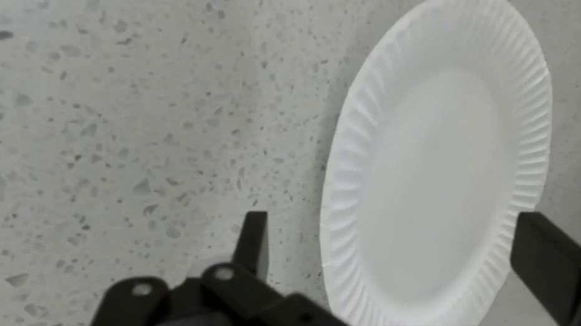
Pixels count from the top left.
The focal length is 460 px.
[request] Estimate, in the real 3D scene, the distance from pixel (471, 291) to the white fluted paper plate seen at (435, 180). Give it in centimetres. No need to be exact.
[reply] My estimate is 10 cm.
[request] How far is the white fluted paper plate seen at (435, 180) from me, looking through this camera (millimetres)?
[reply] Maybe 260 mm.
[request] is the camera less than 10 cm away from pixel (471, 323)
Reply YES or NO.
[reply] NO
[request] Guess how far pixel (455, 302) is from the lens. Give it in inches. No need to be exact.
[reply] I'd say 12 in.
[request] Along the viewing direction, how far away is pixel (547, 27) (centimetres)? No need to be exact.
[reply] Its depth is about 32 cm.
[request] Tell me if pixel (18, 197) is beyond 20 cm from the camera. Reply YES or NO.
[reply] NO
